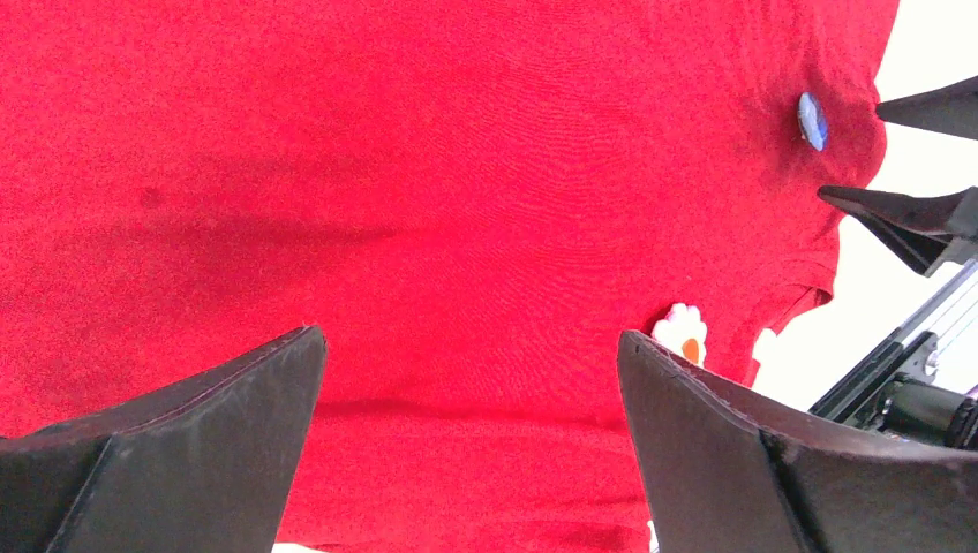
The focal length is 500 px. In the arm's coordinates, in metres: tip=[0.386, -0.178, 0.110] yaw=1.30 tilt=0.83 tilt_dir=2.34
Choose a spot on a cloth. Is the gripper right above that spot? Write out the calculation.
Cloth: pixel (450, 177)
Going straight down, the gripper lands at: (377, 283)
Error right in the image ≈ 0.036 m
Error up in the image ≈ 0.048 m
Image right, in the arm's axes = (cos(yaw), sin(yaw)) = (cos(1.30), sin(1.30)) = (0.267, 0.964)
Image up, in the arm's axes = (-sin(yaw), cos(yaw)) = (-0.964, 0.267)
Move = error right * image right + error up * image up = 0.036 * (0.267, 0.964) + 0.048 * (-0.964, 0.267) = (-0.037, 0.048) m
Target = tip + move = (0.386, -0.178) + (-0.037, 0.048) = (0.349, -0.130) m
Distance to move = sqrt((-0.037)^2 + 0.048^2) = 0.061 m
Lined up (within 0.02 m)? 0.061 >= 0.02, so no
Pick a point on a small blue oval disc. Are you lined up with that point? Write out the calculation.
Small blue oval disc: pixel (813, 121)
Going straight down, the gripper lands at: (377, 283)
Error right in the image ≈ 0.316 m
Error up in the image ≈ 0.092 m
Image right, in the arm's axes = (cos(yaw), sin(yaw)) = (cos(1.30), sin(1.30)) = (0.267, 0.964)
Image up, in the arm's axes = (-sin(yaw), cos(yaw)) = (-0.964, 0.267)
Move = error right * image right + error up * image up = 0.316 * (0.267, 0.964) + 0.092 * (-0.964, 0.267) = (-0.004, 0.329) m
Target = tip + move = (0.386, -0.178) + (-0.004, 0.329) = (0.382, 0.151) m
Distance to move = sqrt((-0.004)^2 + 0.329^2) = 0.329 m
Lined up (within 0.02 m)? 0.329 >= 0.02, so no
